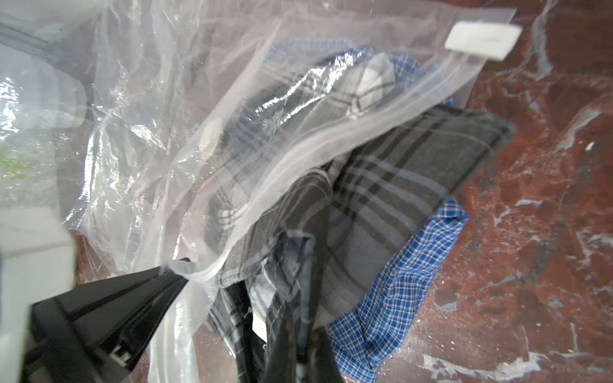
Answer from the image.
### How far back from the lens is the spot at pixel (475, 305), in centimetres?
18.6

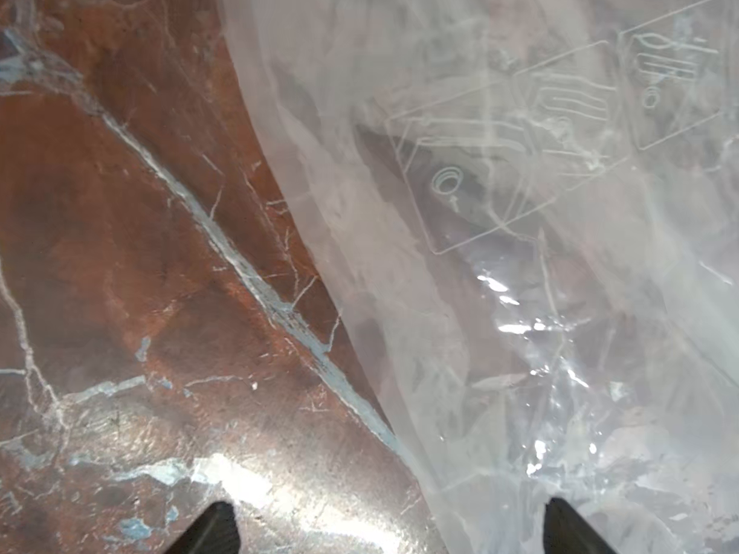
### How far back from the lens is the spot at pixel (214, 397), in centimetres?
15.1

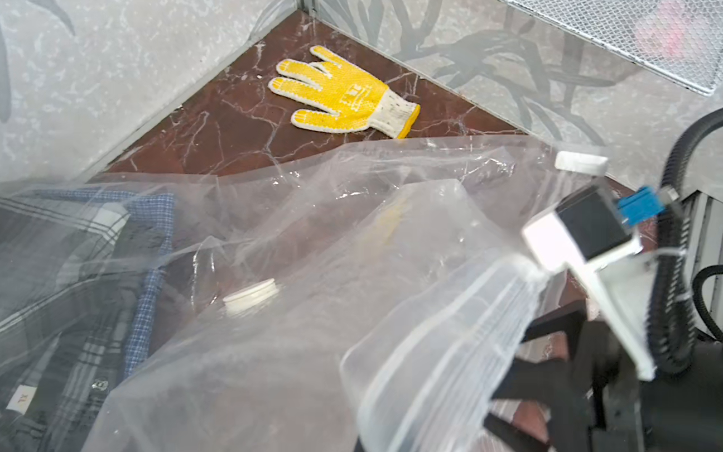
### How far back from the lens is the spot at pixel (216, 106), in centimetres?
57.3

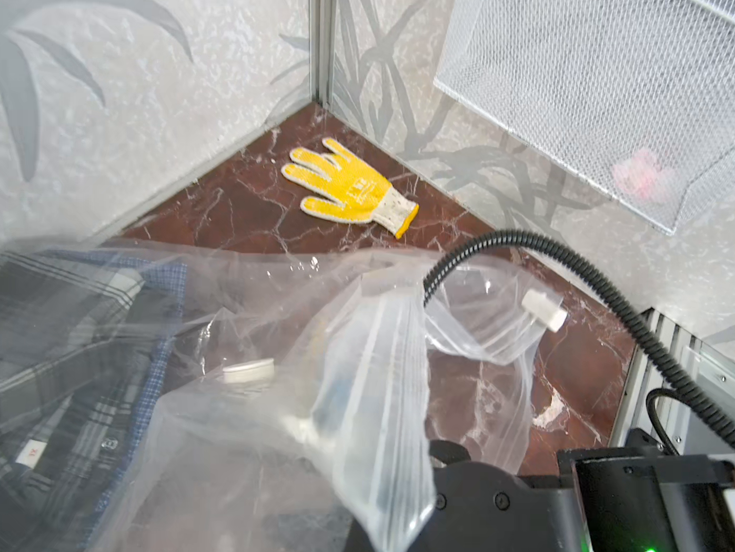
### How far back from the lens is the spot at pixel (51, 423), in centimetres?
36.5

